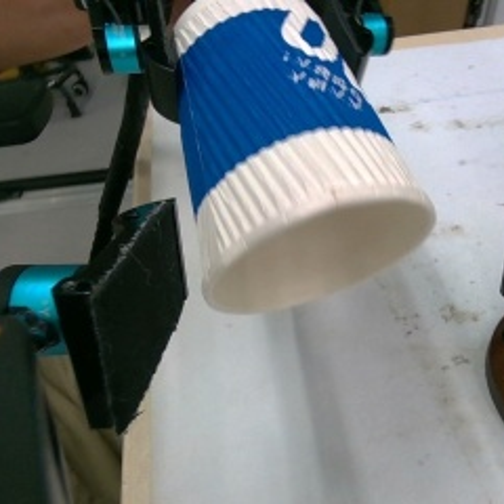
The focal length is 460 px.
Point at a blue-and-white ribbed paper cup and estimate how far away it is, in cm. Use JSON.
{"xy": [313, 206], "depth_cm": 10.3}
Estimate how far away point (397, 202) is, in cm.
11.2
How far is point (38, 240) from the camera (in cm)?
125.1
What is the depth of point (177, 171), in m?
0.386
